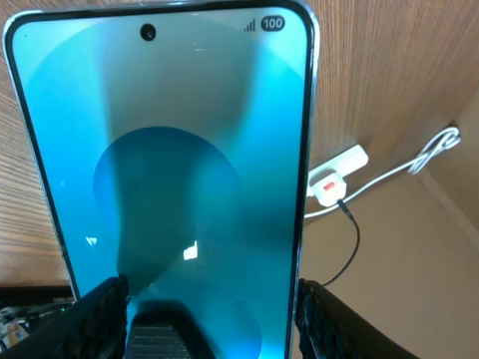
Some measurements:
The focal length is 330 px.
In the wrist camera view, aligning the jaws with the phone seen at 165,89 takes a move of 0.4 in to the left and 2.3 in up.
The phone seen at 165,89 has a depth from the camera of 2.9 in.
